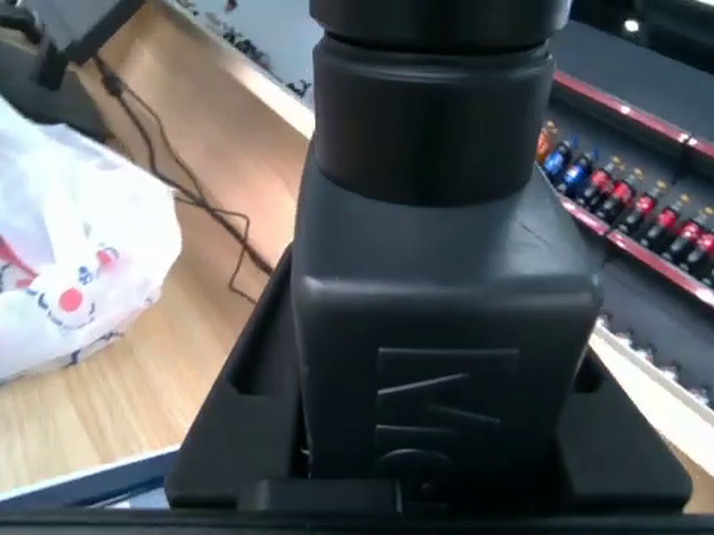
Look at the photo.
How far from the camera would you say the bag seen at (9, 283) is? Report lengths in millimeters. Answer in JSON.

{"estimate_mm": 271}

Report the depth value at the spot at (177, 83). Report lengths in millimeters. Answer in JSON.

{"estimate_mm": 765}

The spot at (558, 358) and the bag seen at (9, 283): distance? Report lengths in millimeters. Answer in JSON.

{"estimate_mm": 305}

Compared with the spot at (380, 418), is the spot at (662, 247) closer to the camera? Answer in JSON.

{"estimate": false}

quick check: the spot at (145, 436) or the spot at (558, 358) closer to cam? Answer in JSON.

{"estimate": "spot at (558, 358)"}

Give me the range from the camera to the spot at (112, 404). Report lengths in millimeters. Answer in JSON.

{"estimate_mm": 247}

